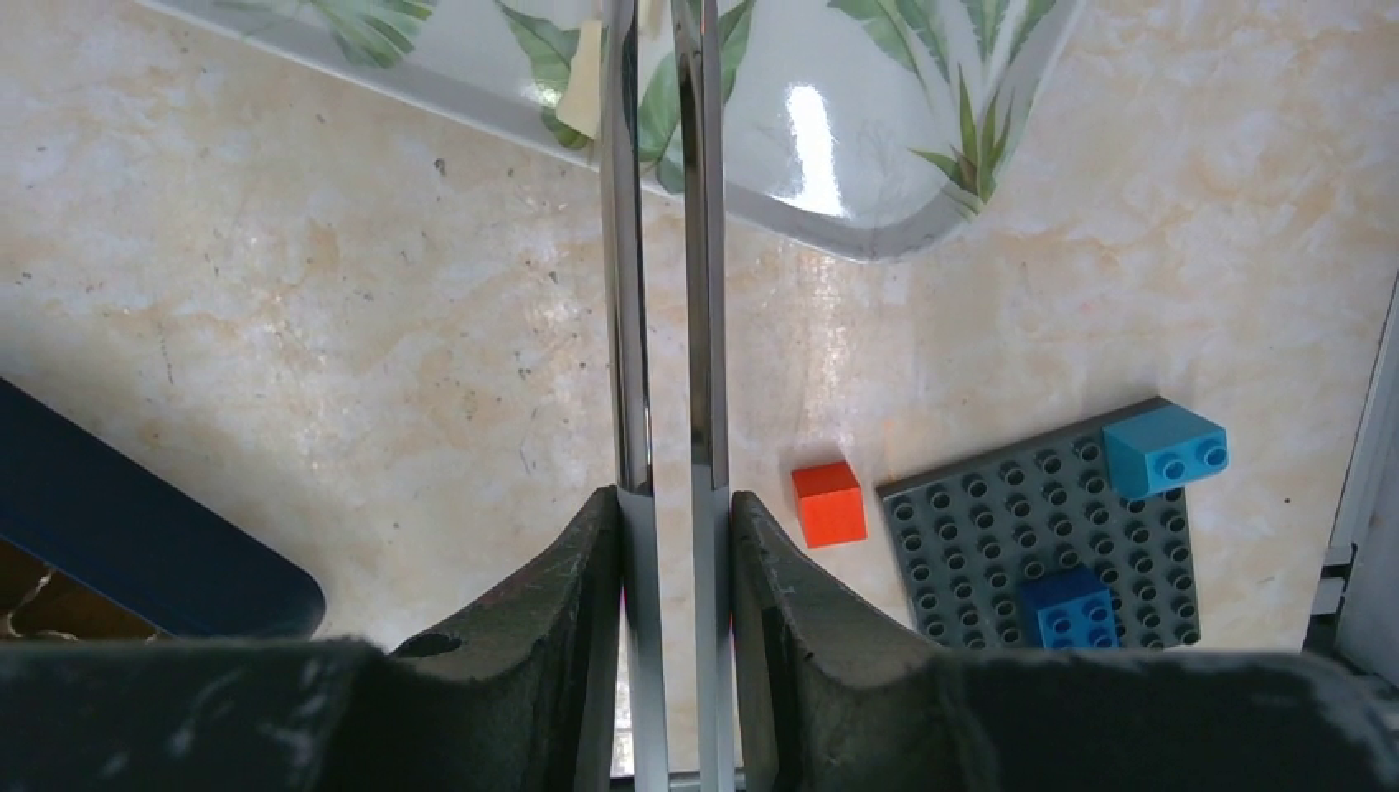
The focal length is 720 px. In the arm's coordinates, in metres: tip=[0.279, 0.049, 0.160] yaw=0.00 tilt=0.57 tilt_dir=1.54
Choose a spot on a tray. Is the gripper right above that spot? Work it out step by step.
Tray: at (881, 89)
Spot straight below the gripper: (679, 345)
Offset right in the picture ~ 0.072 m
Offset up in the picture ~ 0.097 m
Picture right, in the arm's axes = (cos(yaw), sin(yaw)) = (cos(0.00), sin(0.00)) = (1.000, 0.000)
Picture up, in the arm's axes = (-sin(yaw), cos(yaw)) = (0.000, 1.000)
Move = offset right * picture right + offset up * picture up = 0.072 * (1.000, 0.000) + 0.097 * (0.000, 1.000) = (0.072, 0.097) m
Target = tip + move = (0.279, 0.049) + (0.072, 0.097) = (0.351, 0.146) m
Distance to move = sqrt(0.072**2 + 0.097**2) = 0.121 m
Lined up (within 0.02 m)? 0.121 >= 0.02, so no
